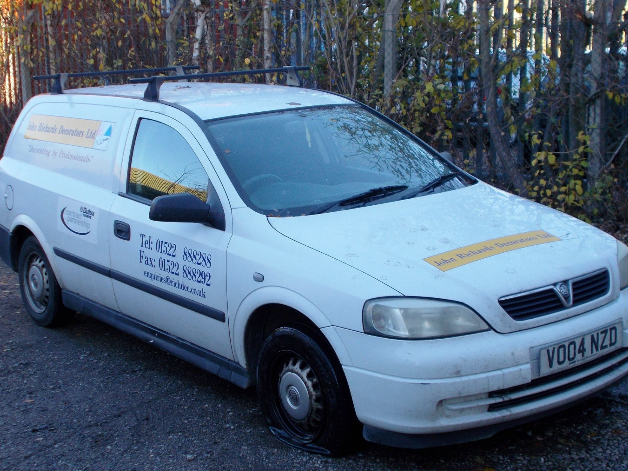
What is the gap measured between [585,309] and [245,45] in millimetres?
7258

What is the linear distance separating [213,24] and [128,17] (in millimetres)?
1871

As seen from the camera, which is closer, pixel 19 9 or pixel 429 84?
pixel 429 84

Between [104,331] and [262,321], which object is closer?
[262,321]

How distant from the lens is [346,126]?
14.6 feet

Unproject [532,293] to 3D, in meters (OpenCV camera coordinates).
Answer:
(0.91, 0.24, 3.07)

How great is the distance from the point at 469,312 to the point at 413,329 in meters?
0.24

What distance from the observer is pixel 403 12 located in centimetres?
769

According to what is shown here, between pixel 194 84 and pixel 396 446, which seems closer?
pixel 396 446

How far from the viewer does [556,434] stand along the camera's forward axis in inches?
137

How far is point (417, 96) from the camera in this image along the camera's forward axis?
7338mm

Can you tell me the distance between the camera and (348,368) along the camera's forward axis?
10.1 feet

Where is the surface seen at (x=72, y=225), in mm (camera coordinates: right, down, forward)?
(-1527, -60, 4686)

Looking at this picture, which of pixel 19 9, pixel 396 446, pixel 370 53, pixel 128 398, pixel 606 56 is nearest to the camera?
pixel 396 446

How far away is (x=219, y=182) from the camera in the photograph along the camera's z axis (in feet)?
12.4

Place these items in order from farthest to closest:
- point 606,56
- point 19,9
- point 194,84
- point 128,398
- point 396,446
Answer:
point 19,9 → point 606,56 → point 194,84 → point 128,398 → point 396,446

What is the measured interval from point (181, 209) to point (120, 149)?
104 centimetres

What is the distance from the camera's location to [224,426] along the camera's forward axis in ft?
12.4

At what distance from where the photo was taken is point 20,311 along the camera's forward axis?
584cm

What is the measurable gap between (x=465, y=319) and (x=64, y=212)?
2.89 meters

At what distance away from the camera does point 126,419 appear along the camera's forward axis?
390 centimetres

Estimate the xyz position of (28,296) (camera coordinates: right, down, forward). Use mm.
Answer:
(-2108, 450, 5487)

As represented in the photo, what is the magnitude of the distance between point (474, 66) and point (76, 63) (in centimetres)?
726
